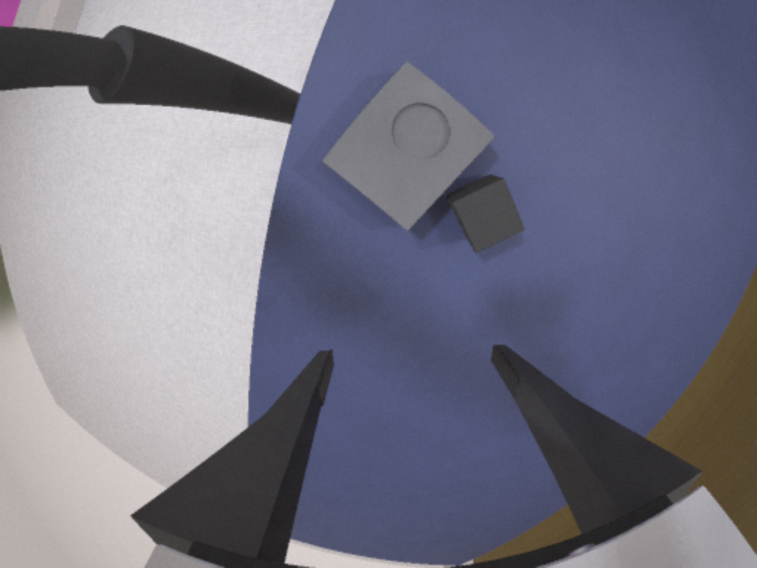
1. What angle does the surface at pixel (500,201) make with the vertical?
Around 90°
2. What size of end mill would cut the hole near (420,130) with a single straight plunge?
Around 3.8cm
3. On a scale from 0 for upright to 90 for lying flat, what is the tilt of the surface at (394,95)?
Around 90°
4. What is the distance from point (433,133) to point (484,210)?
Around 6.0cm
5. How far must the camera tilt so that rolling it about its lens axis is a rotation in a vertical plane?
Around 65°
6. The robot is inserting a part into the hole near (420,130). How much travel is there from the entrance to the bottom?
Around 0.4cm
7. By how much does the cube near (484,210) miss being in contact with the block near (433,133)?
Around 0.7cm
